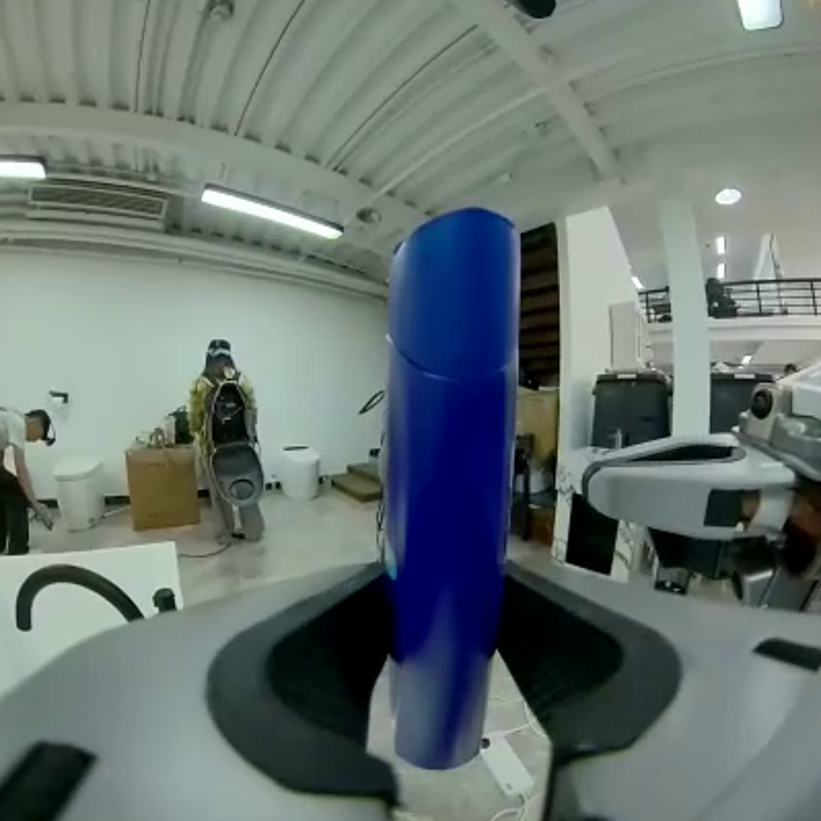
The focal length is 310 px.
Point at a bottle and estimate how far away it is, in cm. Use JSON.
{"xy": [453, 488], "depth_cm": 6.5}
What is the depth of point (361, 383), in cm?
409.0
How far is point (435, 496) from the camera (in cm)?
6.5
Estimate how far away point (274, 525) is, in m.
2.37
